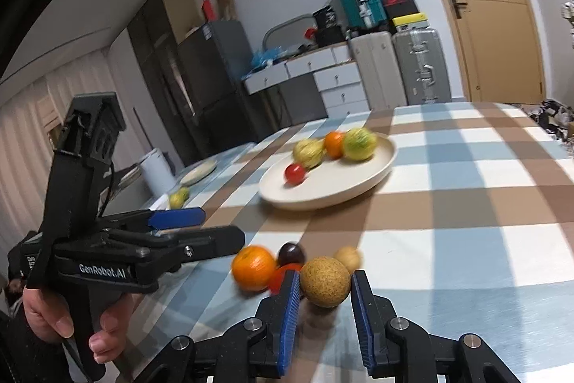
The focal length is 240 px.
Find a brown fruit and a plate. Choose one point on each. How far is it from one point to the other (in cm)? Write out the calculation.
Brown fruit: pixel (324, 280), depth ≈ 12.2 cm
Plate: pixel (336, 181), depth ≈ 33.1 cm
Gap across the image ≈ 8.3 cm
Depth gap = 33.1 − 12.2 = 20.9 cm
Straight-line distance = √(gap across the image² + depth gap²) = √(8.3² + 20.9²) = 22.5 cm
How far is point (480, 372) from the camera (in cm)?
4.8
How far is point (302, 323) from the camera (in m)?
0.17
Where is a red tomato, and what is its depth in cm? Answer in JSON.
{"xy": [274, 278], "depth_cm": 19.3}
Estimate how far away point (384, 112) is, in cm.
56.4
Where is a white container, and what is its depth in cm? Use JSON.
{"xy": [153, 165], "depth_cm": 99.2}
